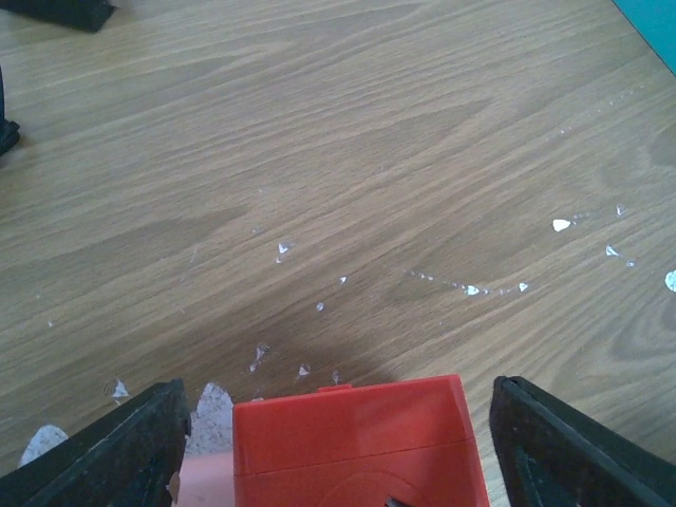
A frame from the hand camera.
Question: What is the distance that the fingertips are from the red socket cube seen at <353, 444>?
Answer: 1.0 cm

